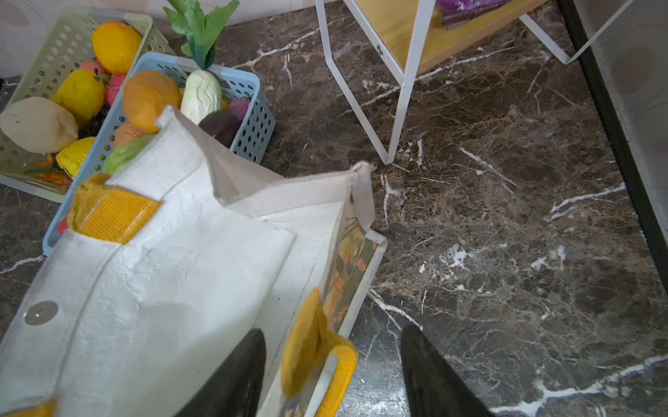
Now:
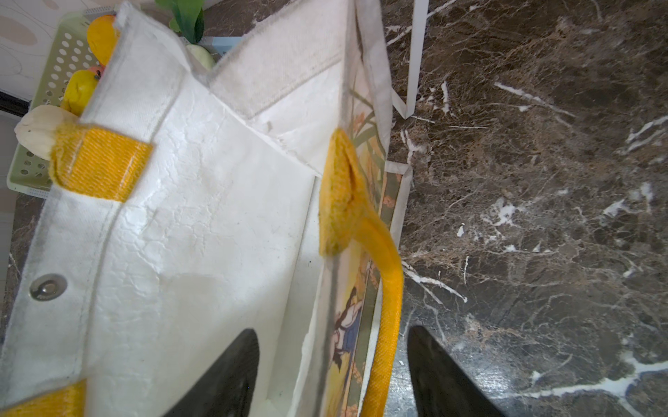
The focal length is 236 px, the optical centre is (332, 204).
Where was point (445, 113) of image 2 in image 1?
[418, 165]
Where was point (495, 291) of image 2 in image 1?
[445, 322]
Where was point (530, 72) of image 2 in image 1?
[487, 144]
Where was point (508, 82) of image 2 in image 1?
[470, 149]
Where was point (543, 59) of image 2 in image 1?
[497, 136]
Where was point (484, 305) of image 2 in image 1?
[436, 334]
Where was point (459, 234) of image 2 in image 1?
[421, 270]
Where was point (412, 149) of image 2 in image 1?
[389, 192]
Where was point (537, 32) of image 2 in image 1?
[494, 112]
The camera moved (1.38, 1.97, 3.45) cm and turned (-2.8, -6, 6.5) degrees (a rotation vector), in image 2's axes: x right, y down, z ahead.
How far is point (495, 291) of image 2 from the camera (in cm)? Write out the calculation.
Same point in image 1: (445, 322)
Lens distortion: small, but non-square pixels can throw off triangulation
Estimated depth ~ 24.3 cm
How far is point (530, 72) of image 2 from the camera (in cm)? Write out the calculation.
Same point in image 1: (487, 144)
Lens distortion: small, but non-square pixels can throw off triangulation
Estimated depth ~ 26.6 cm
